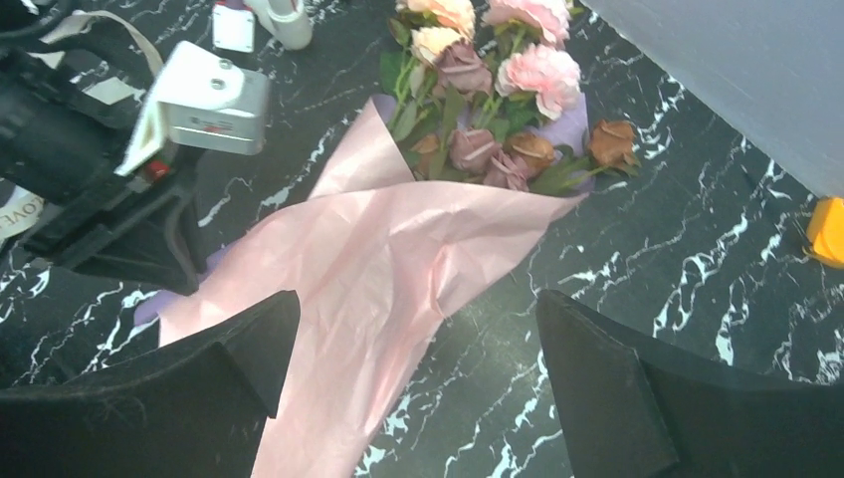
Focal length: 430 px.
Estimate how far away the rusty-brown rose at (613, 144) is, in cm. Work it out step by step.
Real span ≈ 4.0 cm
Edge pixels: (613, 121), (613, 167)
Apparent span = 167 - 121 = 46 px
Distance from the camera = focal length × real span / apparent span = 430 × 4.0 / 46 = 37.4 cm
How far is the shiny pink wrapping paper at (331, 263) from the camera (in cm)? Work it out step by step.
Real span ≈ 16.0 cm
Edge pixels: (273, 214), (427, 343)
Apparent span = √((427 - 273)² + (343 - 214)²) = 201 px
Distance from the camera = focal length × real span / apparent span = 430 × 16.0 / 201 = 34.2 cm
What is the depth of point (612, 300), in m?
0.396
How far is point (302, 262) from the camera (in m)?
0.346
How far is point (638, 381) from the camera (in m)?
0.080
